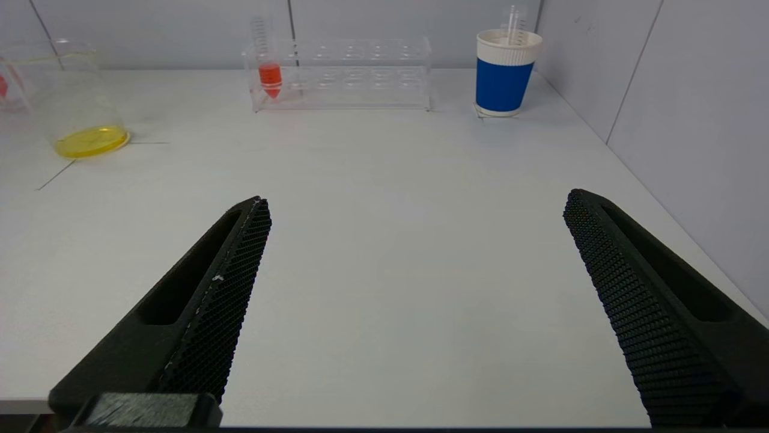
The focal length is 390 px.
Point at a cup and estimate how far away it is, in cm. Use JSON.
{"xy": [506, 59], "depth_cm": 45.0}
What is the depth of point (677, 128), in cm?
33.7
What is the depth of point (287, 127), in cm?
48.3
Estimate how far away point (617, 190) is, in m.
0.38
